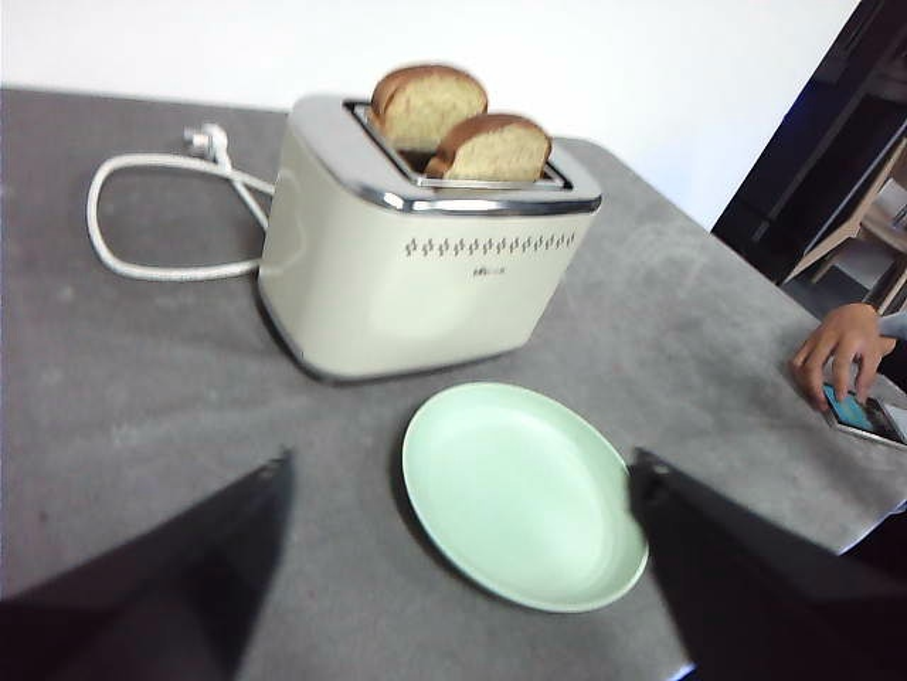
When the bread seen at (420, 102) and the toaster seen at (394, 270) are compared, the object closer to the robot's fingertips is the toaster.
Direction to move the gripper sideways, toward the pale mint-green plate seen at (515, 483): right.
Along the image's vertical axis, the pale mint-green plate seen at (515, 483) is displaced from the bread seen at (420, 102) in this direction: down.
